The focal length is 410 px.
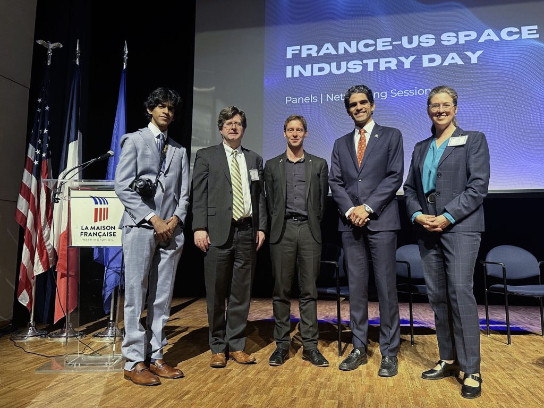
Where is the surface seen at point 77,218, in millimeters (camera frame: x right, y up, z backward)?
(-1327, -100, -2781)

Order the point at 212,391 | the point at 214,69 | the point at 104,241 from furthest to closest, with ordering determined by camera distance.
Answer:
the point at 214,69 → the point at 104,241 → the point at 212,391

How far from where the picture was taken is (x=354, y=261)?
2.78 metres

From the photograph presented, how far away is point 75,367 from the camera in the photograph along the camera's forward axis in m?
2.73

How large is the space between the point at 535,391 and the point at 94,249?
9.58ft

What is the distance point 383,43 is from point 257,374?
12.4ft

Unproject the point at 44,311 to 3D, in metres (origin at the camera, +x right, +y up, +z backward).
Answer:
(-2.33, -1.10, -4.18)

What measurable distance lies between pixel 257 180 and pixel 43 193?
2305 millimetres

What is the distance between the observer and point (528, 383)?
2439mm

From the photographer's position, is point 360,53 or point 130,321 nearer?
point 130,321

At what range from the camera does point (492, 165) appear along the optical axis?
432 centimetres

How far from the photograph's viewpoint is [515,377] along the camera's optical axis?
2.57 meters

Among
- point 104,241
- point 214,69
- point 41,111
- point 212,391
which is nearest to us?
point 212,391

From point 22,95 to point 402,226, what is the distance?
4801mm

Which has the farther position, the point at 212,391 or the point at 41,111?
the point at 41,111

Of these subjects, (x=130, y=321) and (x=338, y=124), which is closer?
(x=130, y=321)

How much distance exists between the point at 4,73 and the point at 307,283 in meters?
3.71

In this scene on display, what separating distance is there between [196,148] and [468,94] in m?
3.18

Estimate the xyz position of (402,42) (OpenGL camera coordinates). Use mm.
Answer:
(1458, 1802, -4562)

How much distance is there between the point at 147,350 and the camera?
260 cm

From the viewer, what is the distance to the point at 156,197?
8.48 feet

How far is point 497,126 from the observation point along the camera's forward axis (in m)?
4.28

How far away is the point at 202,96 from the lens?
5.18 metres
